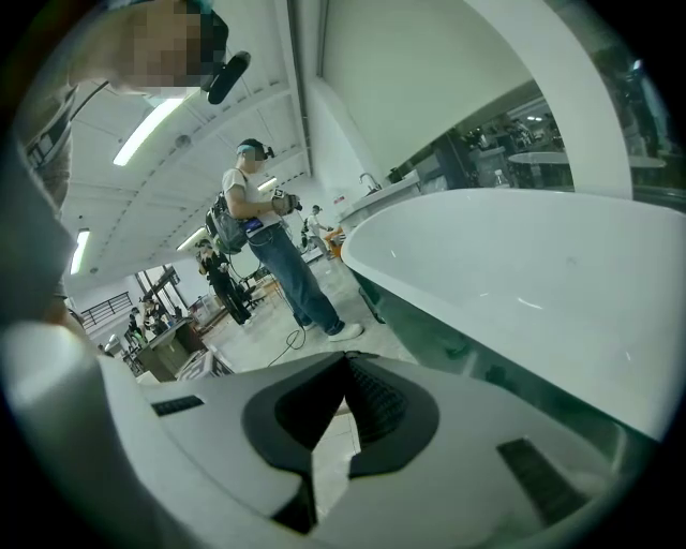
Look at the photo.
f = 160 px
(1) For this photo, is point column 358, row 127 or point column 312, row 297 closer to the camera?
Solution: point column 312, row 297
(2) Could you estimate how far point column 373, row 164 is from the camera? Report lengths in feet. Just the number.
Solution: 5.0
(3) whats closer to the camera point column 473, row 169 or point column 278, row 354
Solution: point column 473, row 169
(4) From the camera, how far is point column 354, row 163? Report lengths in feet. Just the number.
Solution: 5.4
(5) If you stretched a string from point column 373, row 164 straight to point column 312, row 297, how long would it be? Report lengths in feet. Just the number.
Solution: 4.9
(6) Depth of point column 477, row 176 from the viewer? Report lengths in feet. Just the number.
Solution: 3.0
